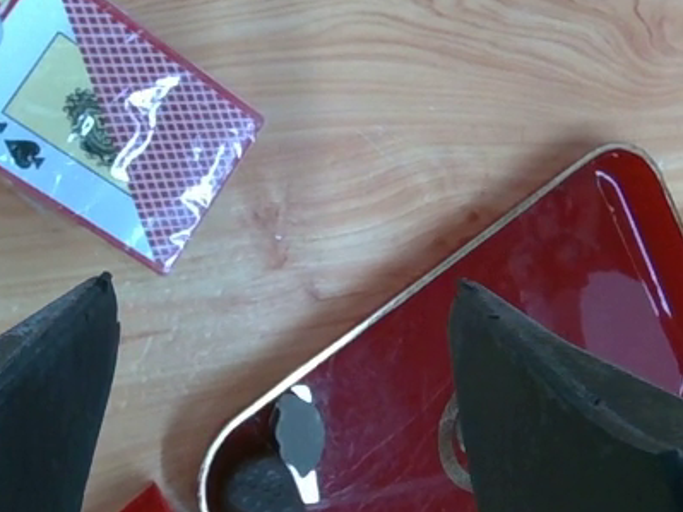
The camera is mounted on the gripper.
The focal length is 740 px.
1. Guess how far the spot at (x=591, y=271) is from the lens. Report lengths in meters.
0.34 m
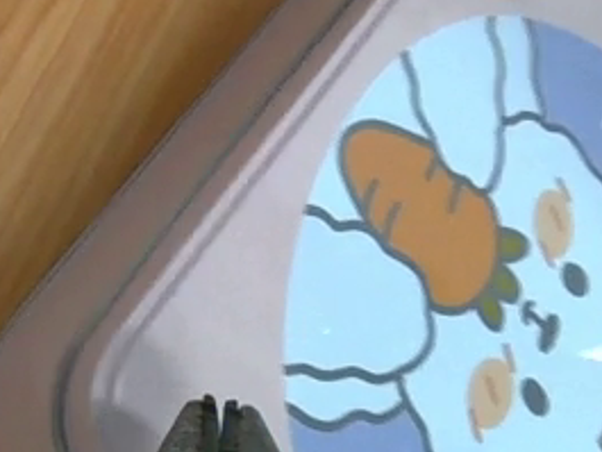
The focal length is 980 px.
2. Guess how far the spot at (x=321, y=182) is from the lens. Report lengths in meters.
0.19 m
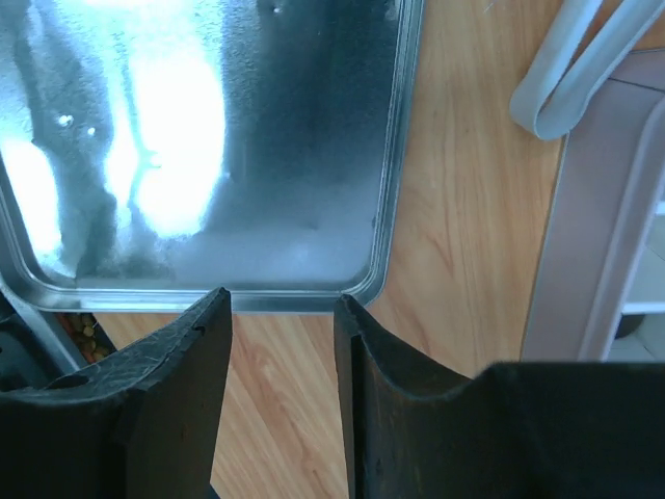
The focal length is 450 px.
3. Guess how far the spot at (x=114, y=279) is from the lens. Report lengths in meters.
0.22 m
